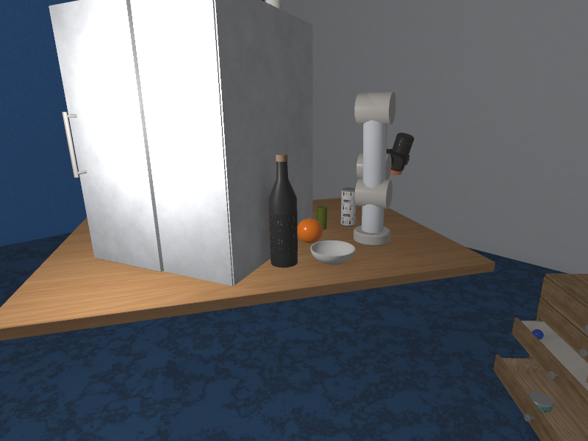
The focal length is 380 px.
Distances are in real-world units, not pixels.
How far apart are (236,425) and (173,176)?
1045mm

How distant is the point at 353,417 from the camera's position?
4.838 ft

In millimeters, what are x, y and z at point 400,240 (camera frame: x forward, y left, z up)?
(1211, -342, -65)

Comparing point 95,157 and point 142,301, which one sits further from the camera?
point 95,157

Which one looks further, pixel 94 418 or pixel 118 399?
pixel 118 399

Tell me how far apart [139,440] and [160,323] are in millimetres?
804

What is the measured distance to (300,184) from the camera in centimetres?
122.2

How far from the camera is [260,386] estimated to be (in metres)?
1.645

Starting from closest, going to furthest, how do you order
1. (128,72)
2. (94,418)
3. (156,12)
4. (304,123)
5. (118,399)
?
1. (156,12)
2. (128,72)
3. (304,123)
4. (94,418)
5. (118,399)

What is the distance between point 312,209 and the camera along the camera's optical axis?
1.340m

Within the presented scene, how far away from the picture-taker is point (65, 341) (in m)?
1.984

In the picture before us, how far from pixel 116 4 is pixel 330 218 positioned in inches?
37.36

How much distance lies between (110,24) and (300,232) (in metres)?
0.723

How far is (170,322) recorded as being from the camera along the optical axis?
2147 mm

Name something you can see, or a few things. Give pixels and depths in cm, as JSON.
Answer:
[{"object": "can", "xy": [348, 206], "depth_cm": 133.6}, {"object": "bottle", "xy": [283, 217], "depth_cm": 98.0}, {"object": "cylinder", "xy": [322, 216], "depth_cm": 131.1}, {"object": "bowl", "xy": [332, 250], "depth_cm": 110.4}]

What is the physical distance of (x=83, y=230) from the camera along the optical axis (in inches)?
53.65

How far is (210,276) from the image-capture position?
3.096ft

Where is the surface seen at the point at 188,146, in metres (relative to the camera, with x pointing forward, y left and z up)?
(0.863, 0.242, 0.169)
